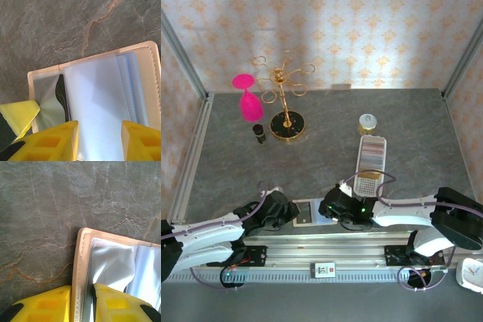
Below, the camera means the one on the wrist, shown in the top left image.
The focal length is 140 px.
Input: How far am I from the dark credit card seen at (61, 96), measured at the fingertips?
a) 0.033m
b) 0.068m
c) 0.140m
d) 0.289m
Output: b
